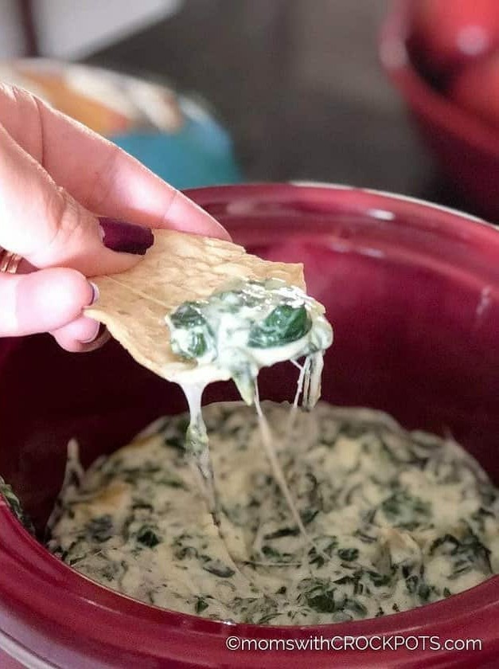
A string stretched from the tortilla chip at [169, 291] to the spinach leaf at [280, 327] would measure 3.5 cm.
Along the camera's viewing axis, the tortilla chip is 35.3 cm out.
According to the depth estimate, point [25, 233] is 33.2 cm from the camera.
